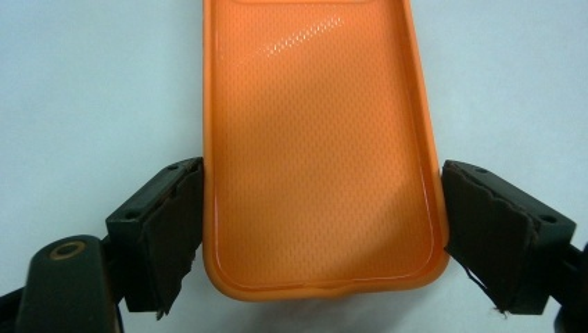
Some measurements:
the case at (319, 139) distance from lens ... 0.098 m
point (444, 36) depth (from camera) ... 0.145 m
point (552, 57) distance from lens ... 0.139 m
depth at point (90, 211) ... 0.130 m
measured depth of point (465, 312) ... 0.112 m
